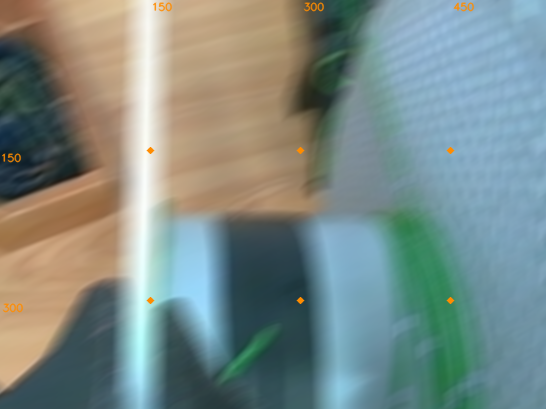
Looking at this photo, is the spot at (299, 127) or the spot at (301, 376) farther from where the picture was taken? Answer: the spot at (299, 127)
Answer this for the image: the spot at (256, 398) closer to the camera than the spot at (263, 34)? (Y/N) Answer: Y
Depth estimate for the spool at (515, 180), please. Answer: 0.148 m
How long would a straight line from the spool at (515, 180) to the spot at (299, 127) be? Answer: 0.303 m
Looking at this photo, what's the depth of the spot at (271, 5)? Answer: 0.470 m
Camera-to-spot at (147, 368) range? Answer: 0.103 m
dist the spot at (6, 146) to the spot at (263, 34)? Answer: 0.164 m
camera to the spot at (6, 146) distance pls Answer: 0.360 m
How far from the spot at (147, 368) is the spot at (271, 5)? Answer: 0.389 m
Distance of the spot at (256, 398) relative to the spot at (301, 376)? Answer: 0.009 m
